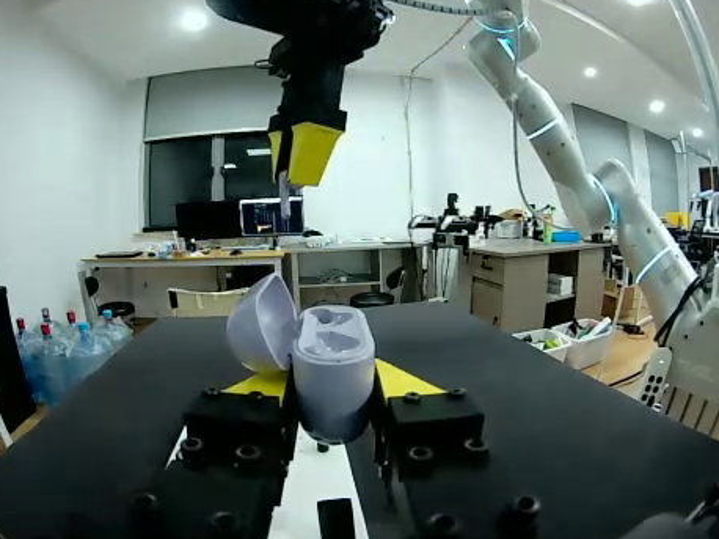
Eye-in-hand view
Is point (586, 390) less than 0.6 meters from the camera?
Yes
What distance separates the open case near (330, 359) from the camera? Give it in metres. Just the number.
0.09
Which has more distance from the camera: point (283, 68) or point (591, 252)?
point (591, 252)
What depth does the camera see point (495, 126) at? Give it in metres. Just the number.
2.88
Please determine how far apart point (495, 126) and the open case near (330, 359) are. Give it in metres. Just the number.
3.42
